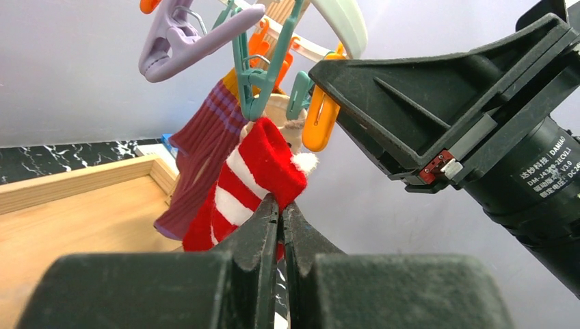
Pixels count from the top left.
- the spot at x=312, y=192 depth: 77 cm
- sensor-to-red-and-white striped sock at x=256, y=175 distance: 15 cm
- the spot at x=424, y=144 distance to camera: 15 cm
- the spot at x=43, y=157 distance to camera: 56 cm
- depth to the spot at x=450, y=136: 14 cm
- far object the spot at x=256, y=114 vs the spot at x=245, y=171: the spot at x=256, y=114
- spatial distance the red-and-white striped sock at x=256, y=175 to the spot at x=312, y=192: 63 cm
